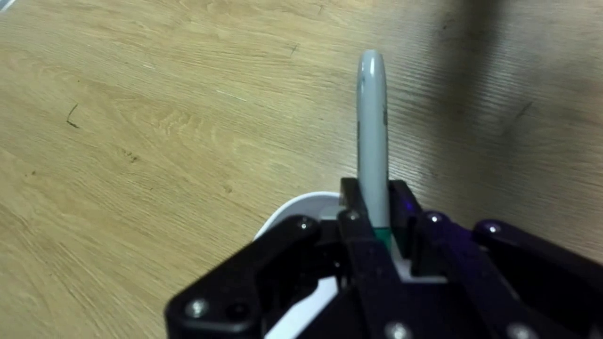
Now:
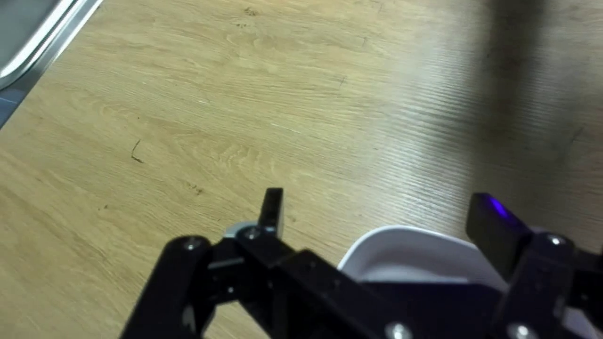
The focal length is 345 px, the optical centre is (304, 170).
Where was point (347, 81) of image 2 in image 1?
[300, 49]
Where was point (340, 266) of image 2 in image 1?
[259, 233]
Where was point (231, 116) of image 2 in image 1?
[176, 81]
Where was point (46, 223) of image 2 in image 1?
out of view
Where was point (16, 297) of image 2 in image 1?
out of view
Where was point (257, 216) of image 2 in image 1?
[192, 185]
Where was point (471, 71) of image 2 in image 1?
[426, 43]
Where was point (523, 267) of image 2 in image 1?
on the gripper
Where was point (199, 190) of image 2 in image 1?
[134, 157]
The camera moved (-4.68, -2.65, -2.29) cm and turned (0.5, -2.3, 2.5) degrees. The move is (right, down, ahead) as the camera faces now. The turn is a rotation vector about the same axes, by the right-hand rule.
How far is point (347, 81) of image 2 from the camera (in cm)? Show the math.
Match in image 1: (300, 49)
Lens distortion: small
Corrected for the turn = (300, 49) rotated by (-0.5, 2.3, -2.5) degrees = (309, 52)
Parallax in x = 309 - 347 = -38 px
Pixels from centre = 309 - 304 = 5 px
Depth = (focal length * move right - pixels from centre * move ahead) / parallax = (345 * (-4.68) - 5 * (-2.29)) / (-38) = (-1614.6 - (-11.45)) / (-38) = -1603.15 / (-38) = 42.2 cm
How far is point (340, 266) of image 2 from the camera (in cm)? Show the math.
Match in image 1: (259, 233)
Lens distortion: small
Corrected for the turn = (259, 233) rotated by (-0.5, 2.3, -2.5) degrees = (276, 237)
Parallax in x = 276 - 340 = -64 px
Pixels from centre = 276 - 304 = -28 px
Depth = (focal length * move right - pixels from centre * move ahead) / parallax = (345 * (-4.68) - (-28) * (-2.29)) / (-64) = (-1614.6 - 64.12) / (-64) = -1678.72 / (-64) = 26.2 cm
